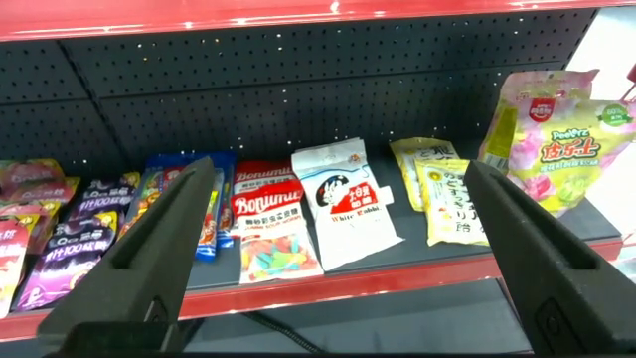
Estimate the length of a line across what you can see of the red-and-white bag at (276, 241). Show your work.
True size ≈ 16.6 cm
Opposite edges: (269, 184), (281, 279)
Size in pixels = √((281 - 269)² + (279 - 184)²) = 96 px
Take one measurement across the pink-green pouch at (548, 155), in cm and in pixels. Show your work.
True size ≈ 15.2 cm
Opposite edges: (511, 153), (612, 160)
Size in pixels = √((612 - 511)² + (160 - 153)²) = 101 px
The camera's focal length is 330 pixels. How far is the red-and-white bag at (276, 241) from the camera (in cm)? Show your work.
Distance = focal length × true size / size in pixels = 330 × 16.6 / 96 = 57.1 cm
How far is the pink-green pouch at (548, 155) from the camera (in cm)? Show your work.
Distance = focal length × true size / size in pixels = 330 × 15.2 / 101 = 49.7 cm
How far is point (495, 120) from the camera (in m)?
0.577
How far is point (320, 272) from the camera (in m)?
0.508
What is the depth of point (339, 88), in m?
0.614
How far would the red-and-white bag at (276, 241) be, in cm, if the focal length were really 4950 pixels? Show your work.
Distance = focal length × true size / size in pixels = 4950 × 16.6 / 96 = 855.9 cm
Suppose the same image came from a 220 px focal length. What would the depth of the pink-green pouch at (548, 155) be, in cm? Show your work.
Distance = focal length × true size / size in pixels = 220 × 15.2 / 101 = 33.1 cm
